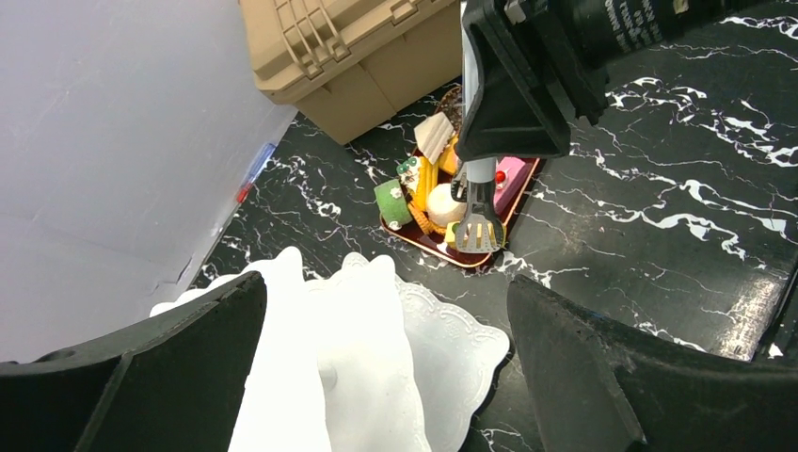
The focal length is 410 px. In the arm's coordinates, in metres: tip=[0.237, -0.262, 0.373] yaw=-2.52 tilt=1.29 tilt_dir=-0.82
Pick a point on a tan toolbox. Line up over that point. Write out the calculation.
Tan toolbox: at (350, 56)
Going straight down, the gripper lands at: (512, 356)
Gap right in the image ≈ -0.130 m
Gap up in the image ≈ 0.330 m
Image right, in the arm's axes = (cos(yaw), sin(yaw)) = (cos(-2.52), sin(-2.52)) = (-0.813, -0.582)
Image up, in the arm's axes = (-sin(yaw), cos(yaw)) = (0.582, -0.813)
Move = gap right × image right + gap up × image up = -0.130 × (-0.813, -0.582) + 0.330 × (0.582, -0.813) = (0.298, -0.193) m
Goal = tip + move = (0.237, -0.262) + (0.298, -0.193) = (0.535, -0.455) m
Length of the move = √(0.298² + (-0.193)²) = 0.355 m
Lined up before the move (within 0.02 m)? 0.355 ≥ 0.02, so no
